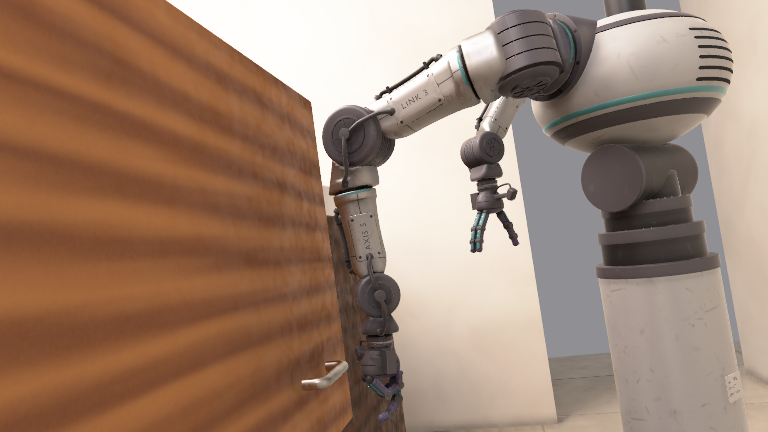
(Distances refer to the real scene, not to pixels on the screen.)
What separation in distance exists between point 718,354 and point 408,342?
4.290 feet

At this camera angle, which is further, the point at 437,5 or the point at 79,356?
the point at 437,5

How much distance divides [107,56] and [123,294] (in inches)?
8.14

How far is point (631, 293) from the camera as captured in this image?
67.1 cm

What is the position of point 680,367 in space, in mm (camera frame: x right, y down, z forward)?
(367, 187, 641)

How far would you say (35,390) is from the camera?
33.7 cm

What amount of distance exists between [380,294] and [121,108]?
0.38 meters

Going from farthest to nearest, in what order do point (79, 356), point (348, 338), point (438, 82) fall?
point (348, 338) > point (438, 82) > point (79, 356)

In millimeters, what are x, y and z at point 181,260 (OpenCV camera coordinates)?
(-200, 44, 512)

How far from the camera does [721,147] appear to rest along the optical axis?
192.8cm

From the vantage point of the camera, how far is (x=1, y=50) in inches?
13.77

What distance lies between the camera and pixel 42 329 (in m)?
0.35

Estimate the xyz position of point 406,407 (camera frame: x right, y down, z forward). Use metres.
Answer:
(0.081, 0.691, 1.869)

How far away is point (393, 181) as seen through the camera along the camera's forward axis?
1.90m

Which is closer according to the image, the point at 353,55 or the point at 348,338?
the point at 348,338

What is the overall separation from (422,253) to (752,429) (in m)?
1.11

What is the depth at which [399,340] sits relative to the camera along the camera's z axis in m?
1.88

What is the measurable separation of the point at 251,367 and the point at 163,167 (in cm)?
25.9

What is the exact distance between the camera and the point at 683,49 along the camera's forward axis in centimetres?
60.7

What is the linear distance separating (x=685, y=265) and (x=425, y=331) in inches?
50.82

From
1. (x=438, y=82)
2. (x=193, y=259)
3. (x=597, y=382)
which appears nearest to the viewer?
(x=193, y=259)

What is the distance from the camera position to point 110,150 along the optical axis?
17.22 inches

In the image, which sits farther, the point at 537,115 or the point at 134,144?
the point at 537,115
